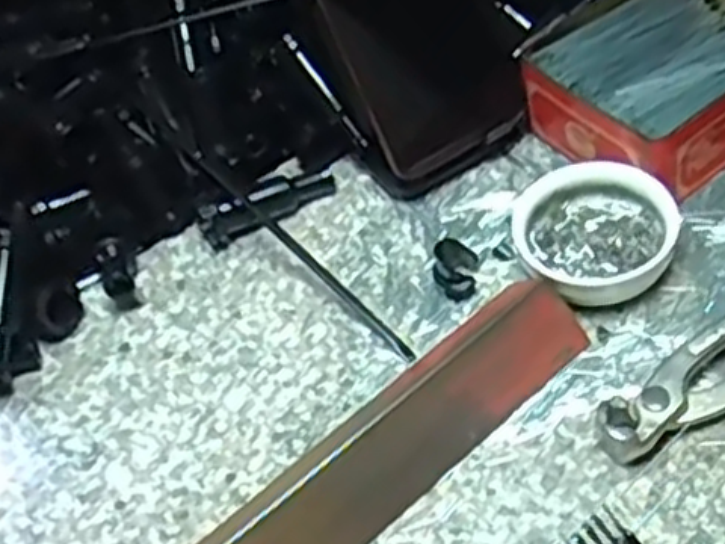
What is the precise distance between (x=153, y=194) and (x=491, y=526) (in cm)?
25.2

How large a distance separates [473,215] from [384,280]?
5.6cm

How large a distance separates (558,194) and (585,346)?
0.080 m

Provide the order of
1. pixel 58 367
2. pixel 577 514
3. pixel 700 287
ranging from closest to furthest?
pixel 577 514 → pixel 700 287 → pixel 58 367

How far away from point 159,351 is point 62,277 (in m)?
0.059

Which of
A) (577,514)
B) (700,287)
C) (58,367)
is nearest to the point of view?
(577,514)

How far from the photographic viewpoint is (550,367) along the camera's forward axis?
1.446 feet

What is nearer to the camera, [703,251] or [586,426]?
[586,426]

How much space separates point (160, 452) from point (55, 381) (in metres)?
0.070

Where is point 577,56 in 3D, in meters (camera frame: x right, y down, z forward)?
(0.109, -0.109, 0.518)

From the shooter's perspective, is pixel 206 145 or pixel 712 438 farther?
pixel 206 145

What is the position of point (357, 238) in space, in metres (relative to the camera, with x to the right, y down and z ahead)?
(-0.001, -0.016, 0.517)

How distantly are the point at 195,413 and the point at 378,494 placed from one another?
9.9cm

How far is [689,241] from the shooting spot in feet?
1.544

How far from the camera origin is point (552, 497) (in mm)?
399

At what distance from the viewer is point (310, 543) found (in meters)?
0.397

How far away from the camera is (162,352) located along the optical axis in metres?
0.495

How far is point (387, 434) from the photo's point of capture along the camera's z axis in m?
0.411

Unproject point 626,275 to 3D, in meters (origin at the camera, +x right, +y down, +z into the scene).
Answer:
(0.114, 0.001, 0.439)

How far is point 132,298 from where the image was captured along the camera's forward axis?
20.37 inches

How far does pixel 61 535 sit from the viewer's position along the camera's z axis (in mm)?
440

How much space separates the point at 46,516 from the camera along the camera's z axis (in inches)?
17.60

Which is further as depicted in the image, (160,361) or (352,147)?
(352,147)
